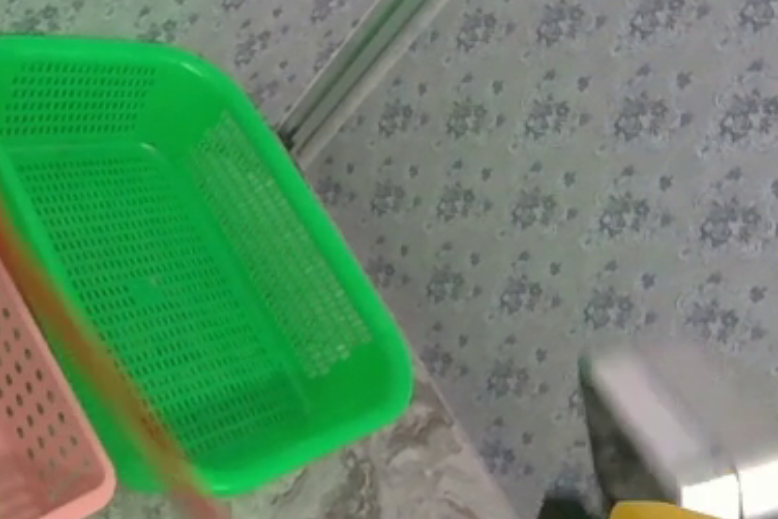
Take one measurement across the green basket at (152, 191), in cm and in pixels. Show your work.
True size: about 37.7 cm
Opposite edges: (49, 37), (326, 452)
Size in pixels = sqrt((326 - 49)^2 + (452 - 37)^2) = 499 px
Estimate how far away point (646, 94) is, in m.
0.695
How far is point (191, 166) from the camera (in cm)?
75.5
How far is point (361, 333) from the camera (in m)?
0.653
